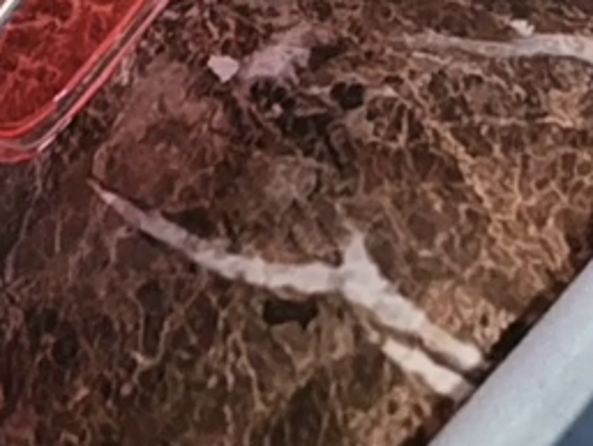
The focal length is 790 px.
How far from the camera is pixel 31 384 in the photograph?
0.121 meters

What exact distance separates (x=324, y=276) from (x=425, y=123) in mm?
33

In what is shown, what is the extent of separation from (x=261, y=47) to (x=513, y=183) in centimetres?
5.1

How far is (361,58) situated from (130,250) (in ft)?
0.172

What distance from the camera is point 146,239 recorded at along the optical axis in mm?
129

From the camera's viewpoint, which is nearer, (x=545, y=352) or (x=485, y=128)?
(x=545, y=352)

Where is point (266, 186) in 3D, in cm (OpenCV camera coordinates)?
(-0.5, -0.6, 13.2)

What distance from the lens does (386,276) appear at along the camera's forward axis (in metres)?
0.125

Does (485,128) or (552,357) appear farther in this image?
(485,128)

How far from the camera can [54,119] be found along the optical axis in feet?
0.435

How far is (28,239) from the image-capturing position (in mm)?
130

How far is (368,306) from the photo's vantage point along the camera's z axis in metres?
0.123

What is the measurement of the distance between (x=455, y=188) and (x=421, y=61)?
0.026 meters

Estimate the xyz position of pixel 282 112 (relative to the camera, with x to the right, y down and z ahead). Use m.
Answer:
(-0.002, -0.019, 0.137)

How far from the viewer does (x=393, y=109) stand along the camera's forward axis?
136 millimetres

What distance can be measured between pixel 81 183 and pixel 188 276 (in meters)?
0.026

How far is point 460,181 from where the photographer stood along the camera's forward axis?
0.131 meters

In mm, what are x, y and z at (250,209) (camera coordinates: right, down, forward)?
(-8, -2, 130)

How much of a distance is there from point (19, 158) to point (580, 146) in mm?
96

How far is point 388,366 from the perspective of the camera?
0.393 ft
